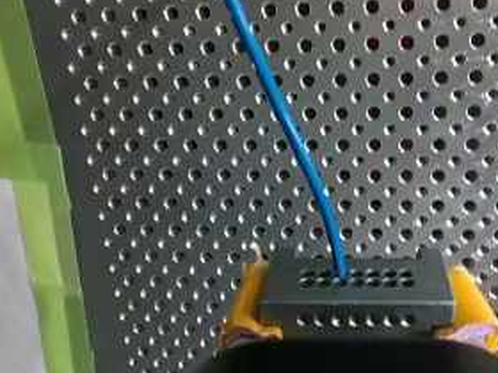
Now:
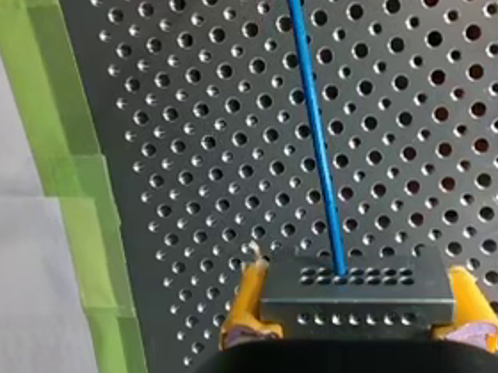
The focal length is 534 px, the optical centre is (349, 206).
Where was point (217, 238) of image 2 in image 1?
[163, 233]
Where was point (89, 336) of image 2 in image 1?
[34, 309]
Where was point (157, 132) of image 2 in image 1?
[112, 130]
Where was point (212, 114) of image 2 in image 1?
[166, 120]
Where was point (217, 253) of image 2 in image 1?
[162, 246]
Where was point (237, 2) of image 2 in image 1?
[197, 21]
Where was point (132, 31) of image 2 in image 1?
[94, 33]
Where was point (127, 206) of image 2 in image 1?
[78, 194]
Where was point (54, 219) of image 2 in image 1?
[5, 199]
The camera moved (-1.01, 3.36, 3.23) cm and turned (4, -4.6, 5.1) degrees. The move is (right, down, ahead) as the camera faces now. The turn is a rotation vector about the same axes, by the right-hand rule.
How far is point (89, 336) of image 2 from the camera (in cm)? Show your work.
In image 1: (34, 309)
Lens distortion: small
With the camera's turn undone = (34, 309) rotated by (-4, 4.6, -5.1) degrees = (96, 368)
Parallax in y = 368 - 336 = 32 px
Pixels from centre = 368 - 206 = 162 px
Depth = (focal length × move down - pixels from centre × move ahead) / parallax = (534 × 3.36 - 162 × 3.23) / 32 = (1794.24 - 523.26) / 32 = 1270.98 / 32 = 39.7 cm
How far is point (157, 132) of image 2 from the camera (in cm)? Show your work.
In image 1: (112, 130)
Lens distortion: small
With the camera's turn undone = (112, 130) rotated by (-4, 4.6, -5.1) degrees = (159, 188)
Parallax in y = 188 - 132 = 56 px
Pixels from centre = 188 - 206 = -18 px
Depth = (focal length × move down - pixels from centre × move ahead) / parallax = (534 × 3.36 - (-18) × 3.23) / 56 = (1794.24 - (-58.14)) / 56 = 1852.38 / 56 = 33.1 cm
